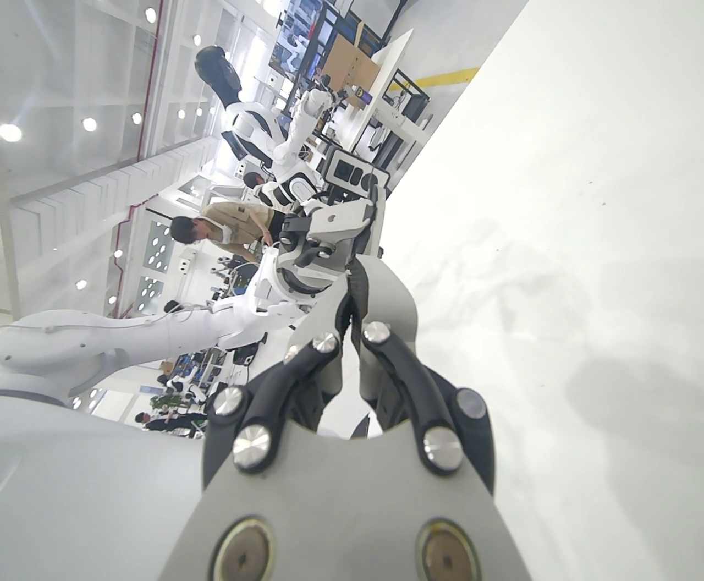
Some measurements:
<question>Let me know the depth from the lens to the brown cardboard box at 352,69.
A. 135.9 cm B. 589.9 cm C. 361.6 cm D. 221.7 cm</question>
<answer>A. 135.9 cm</answer>
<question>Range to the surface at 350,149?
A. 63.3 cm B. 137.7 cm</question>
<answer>B. 137.7 cm</answer>
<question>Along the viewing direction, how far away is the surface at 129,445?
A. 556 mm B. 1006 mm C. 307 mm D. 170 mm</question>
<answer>C. 307 mm</answer>
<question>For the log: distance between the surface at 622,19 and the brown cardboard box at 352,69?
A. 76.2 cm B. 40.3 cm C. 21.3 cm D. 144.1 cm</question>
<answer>D. 144.1 cm</answer>
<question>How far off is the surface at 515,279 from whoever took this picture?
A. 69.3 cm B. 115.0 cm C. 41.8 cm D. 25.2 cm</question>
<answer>D. 25.2 cm</answer>
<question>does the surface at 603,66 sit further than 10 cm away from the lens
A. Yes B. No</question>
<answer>A. Yes</answer>
